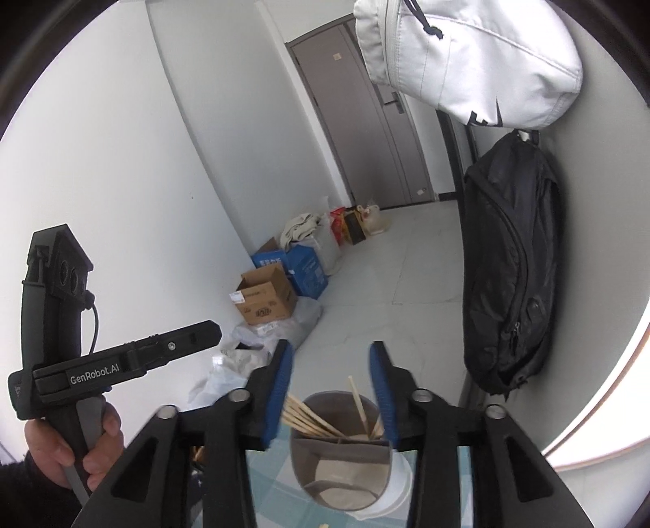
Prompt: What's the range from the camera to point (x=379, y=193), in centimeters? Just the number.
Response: 239.9

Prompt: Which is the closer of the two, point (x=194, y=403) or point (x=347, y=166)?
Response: point (x=194, y=403)

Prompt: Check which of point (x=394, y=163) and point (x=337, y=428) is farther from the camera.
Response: point (x=394, y=163)

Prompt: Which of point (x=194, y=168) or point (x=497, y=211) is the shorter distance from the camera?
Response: point (x=497, y=211)

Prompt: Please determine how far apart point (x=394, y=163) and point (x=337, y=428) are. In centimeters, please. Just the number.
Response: 235.2

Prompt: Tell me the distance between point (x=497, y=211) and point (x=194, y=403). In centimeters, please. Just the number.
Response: 116.1

